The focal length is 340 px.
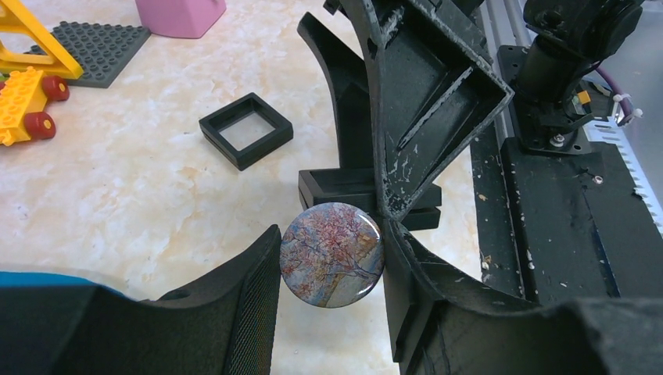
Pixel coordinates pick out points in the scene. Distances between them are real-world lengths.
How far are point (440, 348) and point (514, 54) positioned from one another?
483 mm

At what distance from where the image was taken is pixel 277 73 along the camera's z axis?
16.91 inches

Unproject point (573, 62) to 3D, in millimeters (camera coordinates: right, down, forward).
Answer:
(236, -124, 333)

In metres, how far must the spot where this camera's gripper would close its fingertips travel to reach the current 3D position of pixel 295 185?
0.18

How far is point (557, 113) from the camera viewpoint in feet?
1.20

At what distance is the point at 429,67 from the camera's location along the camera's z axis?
15.4cm

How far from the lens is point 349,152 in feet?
0.77

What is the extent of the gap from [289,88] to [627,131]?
0.39 meters

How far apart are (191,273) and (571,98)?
0.43m

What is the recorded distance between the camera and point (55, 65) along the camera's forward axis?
1.270 feet

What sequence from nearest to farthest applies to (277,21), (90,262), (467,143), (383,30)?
(383,30), (467,143), (90,262), (277,21)

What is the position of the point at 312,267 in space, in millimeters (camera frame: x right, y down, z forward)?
(-10, 31, 133)

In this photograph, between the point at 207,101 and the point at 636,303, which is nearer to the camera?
the point at 636,303

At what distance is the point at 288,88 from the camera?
412 millimetres

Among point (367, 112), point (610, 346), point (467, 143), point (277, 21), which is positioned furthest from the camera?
point (277, 21)

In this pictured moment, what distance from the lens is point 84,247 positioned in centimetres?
28.0

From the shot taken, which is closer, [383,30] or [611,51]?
[383,30]

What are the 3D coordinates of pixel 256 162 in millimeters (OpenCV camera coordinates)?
(-81, -25, 339)

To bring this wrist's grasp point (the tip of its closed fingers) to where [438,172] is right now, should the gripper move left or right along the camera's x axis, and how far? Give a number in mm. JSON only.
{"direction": "right", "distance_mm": 49}

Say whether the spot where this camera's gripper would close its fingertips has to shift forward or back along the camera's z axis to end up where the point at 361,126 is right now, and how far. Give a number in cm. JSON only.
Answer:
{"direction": "forward", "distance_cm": 8.5}

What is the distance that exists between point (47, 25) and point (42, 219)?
37.2 cm

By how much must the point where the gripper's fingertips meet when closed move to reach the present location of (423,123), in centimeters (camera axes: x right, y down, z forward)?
(4.0, -4.9, 0.8)

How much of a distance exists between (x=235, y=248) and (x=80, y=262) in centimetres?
12.5

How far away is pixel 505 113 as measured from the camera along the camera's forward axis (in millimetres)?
386

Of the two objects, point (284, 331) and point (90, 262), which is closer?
point (284, 331)

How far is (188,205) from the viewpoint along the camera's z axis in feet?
1.01

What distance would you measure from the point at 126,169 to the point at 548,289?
393 mm
